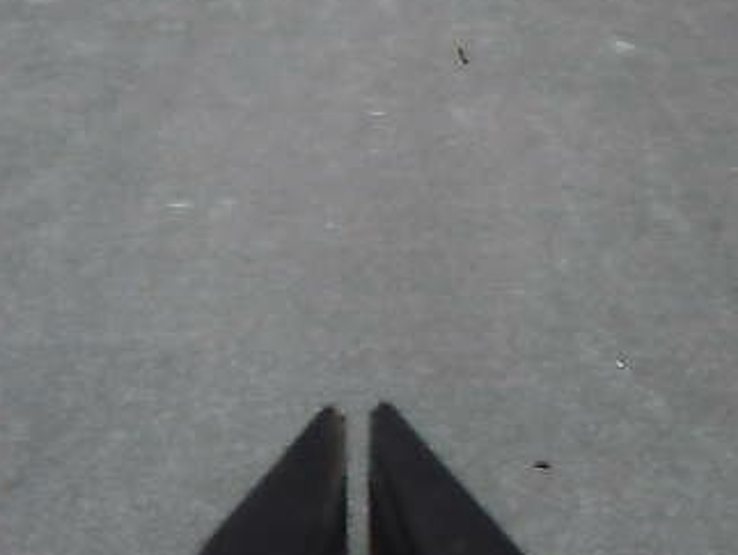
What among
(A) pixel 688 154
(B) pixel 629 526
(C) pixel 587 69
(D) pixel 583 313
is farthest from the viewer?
(C) pixel 587 69

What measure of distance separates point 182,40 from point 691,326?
27.6 centimetres

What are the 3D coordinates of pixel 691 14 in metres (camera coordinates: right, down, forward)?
(0.162, -0.132, 0.517)

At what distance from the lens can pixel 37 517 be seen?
0.876 ft

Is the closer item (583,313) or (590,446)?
(590,446)

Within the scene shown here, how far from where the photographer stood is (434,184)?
0.388 metres

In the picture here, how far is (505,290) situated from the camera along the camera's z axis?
340 mm

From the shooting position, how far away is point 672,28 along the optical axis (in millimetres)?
504

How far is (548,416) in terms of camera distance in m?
0.295

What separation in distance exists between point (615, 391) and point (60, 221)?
19.7cm

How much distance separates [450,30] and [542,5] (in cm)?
5.8

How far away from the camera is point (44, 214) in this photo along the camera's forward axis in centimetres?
37.0

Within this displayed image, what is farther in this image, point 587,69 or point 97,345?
point 587,69

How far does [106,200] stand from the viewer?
0.377 m

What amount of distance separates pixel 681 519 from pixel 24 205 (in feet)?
0.804

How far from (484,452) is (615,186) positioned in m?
0.145

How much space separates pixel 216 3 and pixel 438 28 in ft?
0.377

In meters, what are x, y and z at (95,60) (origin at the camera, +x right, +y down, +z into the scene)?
(-0.125, -0.099, 0.467)

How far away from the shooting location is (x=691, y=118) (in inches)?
17.00

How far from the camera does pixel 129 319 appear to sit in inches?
12.81

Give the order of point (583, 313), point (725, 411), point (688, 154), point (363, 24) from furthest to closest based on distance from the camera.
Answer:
point (363, 24) → point (688, 154) → point (583, 313) → point (725, 411)

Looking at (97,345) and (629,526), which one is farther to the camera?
(97,345)

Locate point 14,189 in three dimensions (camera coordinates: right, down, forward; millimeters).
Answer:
(-131, -33, 384)
